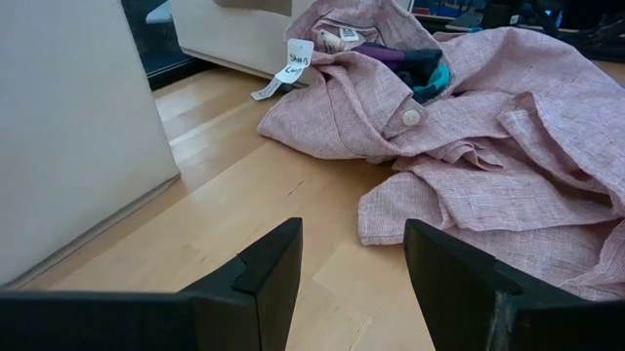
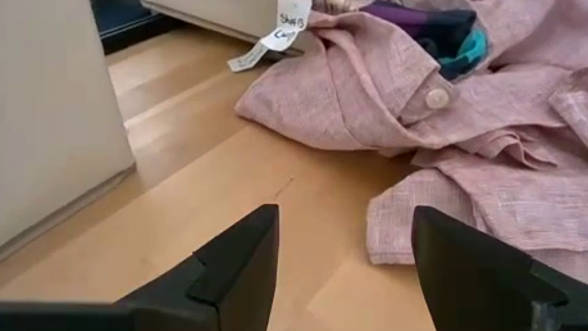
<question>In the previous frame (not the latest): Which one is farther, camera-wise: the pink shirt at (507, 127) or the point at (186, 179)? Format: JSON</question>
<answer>{"estimate": "point at (186, 179)"}</answer>
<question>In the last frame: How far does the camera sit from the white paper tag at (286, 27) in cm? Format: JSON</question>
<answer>{"estimate_cm": 33.9}</answer>
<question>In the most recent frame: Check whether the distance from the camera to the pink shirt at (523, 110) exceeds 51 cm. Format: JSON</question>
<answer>{"estimate": false}</answer>
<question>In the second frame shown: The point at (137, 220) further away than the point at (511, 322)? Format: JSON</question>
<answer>{"estimate": true}</answer>
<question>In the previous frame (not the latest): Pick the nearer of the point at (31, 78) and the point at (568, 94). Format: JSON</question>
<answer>{"estimate": "point at (31, 78)"}</answer>
